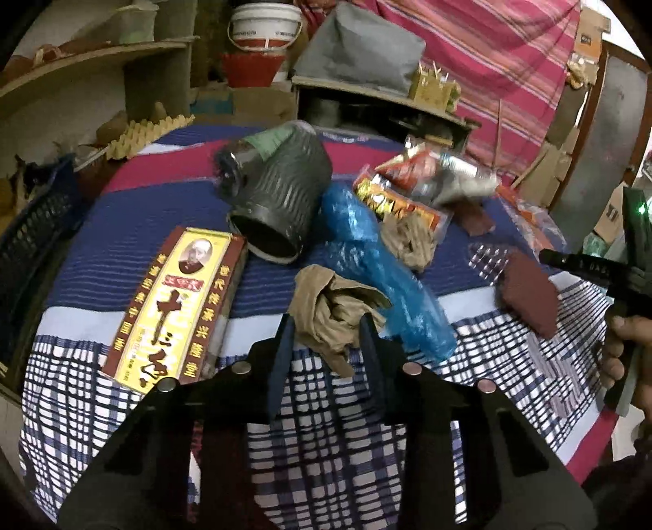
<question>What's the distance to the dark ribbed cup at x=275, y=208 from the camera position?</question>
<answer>14.1 cm</answer>
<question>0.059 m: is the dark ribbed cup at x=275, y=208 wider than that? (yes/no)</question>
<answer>no</answer>
